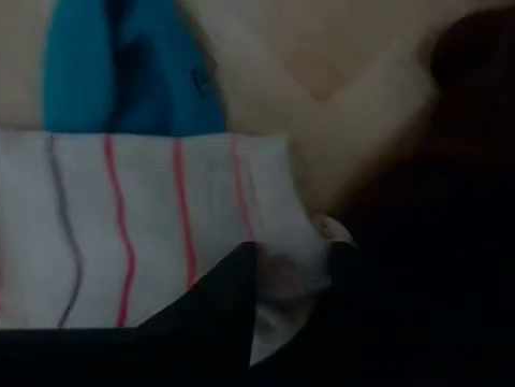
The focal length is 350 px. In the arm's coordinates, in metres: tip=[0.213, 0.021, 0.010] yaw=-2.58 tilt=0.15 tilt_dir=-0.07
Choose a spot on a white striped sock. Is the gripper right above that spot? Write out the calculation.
White striped sock: at (290, 273)
Going straight down, the gripper lands at: (294, 254)
Error right in the picture ~ -0.001 m
Error up in the picture ~ -0.003 m
Picture right, in the arm's axes = (cos(yaw), sin(yaw)) = (cos(-2.58), sin(-2.58)) = (-0.846, -0.533)
Picture up, in the arm's axes = (-sin(yaw), cos(yaw)) = (0.533, -0.846)
Move = error right * picture right + error up * picture up = -0.001 * (-0.846, -0.533) + (-0.003) * (0.533, -0.846) = (-0.001, 0.003) m
Goal = tip + move = (0.213, 0.021) + (-0.001, 0.003) = (0.212, 0.024) m
Length of the move = sqrt((-0.001)**2 + 0.003**2) = 0.003 m
Lined up (within 0.02 m)? 0.003 < 0.02, so yes
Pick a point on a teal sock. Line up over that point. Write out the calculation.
Teal sock: at (130, 74)
Going straight down, the gripper lands at: (294, 254)
Error right in the picture ~ -0.050 m
Error up in the picture ~ 0.054 m
Picture right, in the arm's axes = (cos(yaw), sin(yaw)) = (cos(-2.58), sin(-2.58)) = (-0.846, -0.533)
Picture up, in the arm's axes = (-sin(yaw), cos(yaw)) = (0.533, -0.846)
Move = error right * picture right + error up * picture up = -0.050 * (-0.846, -0.533) + 0.054 * (0.533, -0.846) = (0.071, -0.019) m
Goal = tip + move = (0.213, 0.021) + (0.071, -0.019) = (0.284, 0.002) m
Length of the move = sqrt(0.071**2 + (-0.019)**2) = 0.073 m
Lined up before moving (within 0.02 m)? 0.073 >= 0.02, so no
